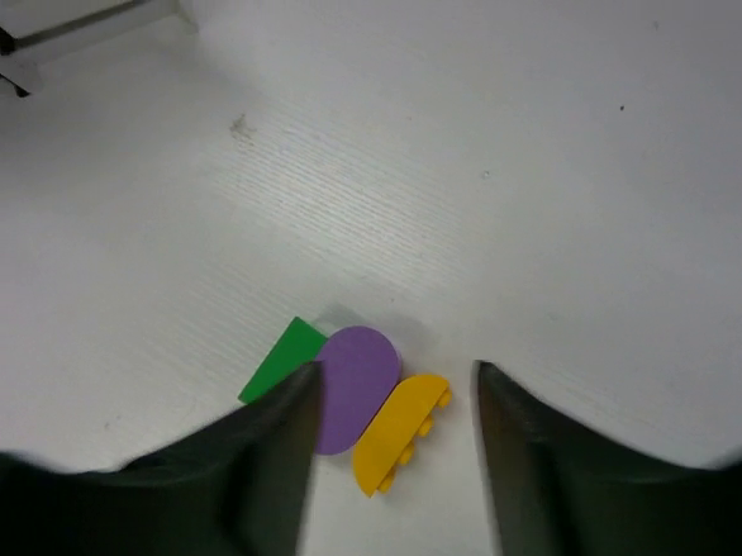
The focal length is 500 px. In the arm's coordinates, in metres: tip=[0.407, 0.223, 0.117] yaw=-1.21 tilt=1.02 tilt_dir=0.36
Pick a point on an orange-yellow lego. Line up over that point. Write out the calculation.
Orange-yellow lego: at (383, 448)
Going straight down, the gripper lands at: (401, 376)
Gap right in the image ~ -0.009 m
Gap up in the image ~ -0.032 m
Image right, in the arm's axes = (cos(yaw), sin(yaw)) = (cos(-1.21), sin(-1.21)) = (0.353, -0.936)
Image up, in the arm's axes = (-sin(yaw), cos(yaw)) = (0.936, 0.353)
Move = gap right * image right + gap up * image up = -0.009 * (0.353, -0.936) + (-0.032) * (0.936, 0.353) = (-0.033, -0.003) m
New position = tip + move = (0.407, 0.223) + (-0.033, -0.003) = (0.374, 0.220) m
Length of the move = sqrt((-0.033)**2 + (-0.003)**2) = 0.033 m
Lined up to begin with (within 0.02 m)? 0.033 >= 0.02, so no
